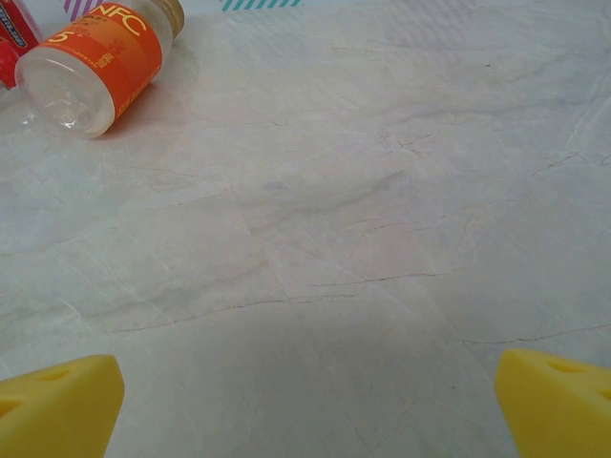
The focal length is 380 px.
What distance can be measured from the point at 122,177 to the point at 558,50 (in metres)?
0.331

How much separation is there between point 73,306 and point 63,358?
0.084ft

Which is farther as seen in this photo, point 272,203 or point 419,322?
point 272,203

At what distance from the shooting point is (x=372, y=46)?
0.311m

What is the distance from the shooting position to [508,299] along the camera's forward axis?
0.539 feet

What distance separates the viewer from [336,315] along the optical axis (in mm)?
167

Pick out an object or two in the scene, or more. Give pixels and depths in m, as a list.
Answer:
- orange-labelled bottle (95,66): 0.221 m

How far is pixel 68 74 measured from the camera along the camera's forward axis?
22.5 cm

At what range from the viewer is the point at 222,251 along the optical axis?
194 millimetres

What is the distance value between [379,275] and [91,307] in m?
0.140

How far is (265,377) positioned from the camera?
15.3cm

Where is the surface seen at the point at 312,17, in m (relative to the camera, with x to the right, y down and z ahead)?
(0.011, -0.203, 0.355)

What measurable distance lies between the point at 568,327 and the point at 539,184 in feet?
0.276

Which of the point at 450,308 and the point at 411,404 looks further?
the point at 450,308

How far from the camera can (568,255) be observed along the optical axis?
0.574ft

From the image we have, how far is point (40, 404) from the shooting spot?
0.067m

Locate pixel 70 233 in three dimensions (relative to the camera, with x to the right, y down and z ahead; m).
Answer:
(-0.131, 0.002, 0.212)

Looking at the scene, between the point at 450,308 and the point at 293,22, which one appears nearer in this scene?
the point at 450,308
